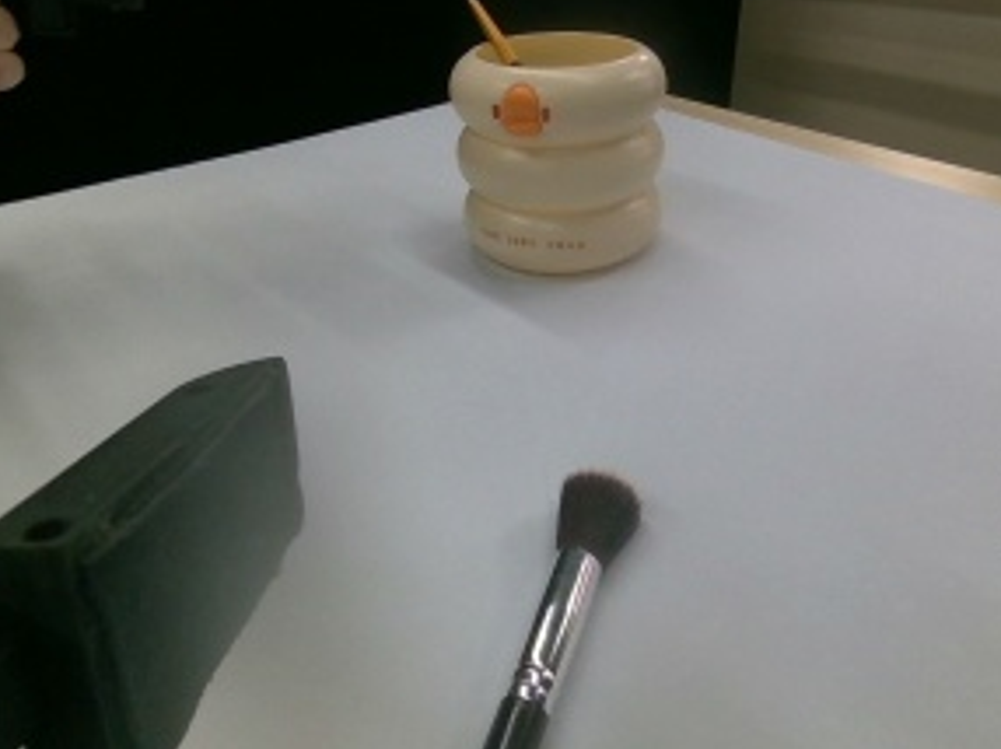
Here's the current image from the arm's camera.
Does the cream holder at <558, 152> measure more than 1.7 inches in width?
Yes
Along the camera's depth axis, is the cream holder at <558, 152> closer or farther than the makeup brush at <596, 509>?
Farther
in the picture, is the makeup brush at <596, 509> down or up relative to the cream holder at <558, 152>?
Down
